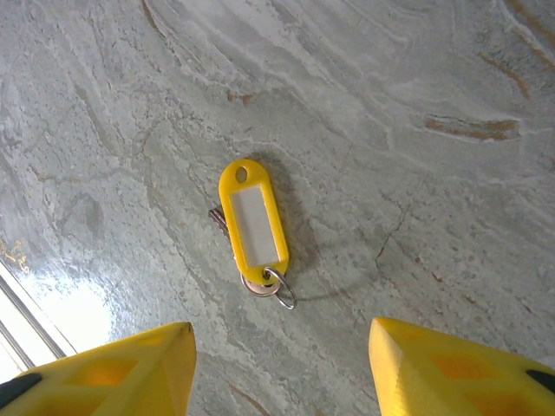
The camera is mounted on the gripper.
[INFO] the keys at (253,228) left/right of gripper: Left.
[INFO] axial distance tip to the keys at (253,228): 47 mm.
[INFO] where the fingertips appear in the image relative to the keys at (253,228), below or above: Below.
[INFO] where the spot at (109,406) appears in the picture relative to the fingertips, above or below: Below.
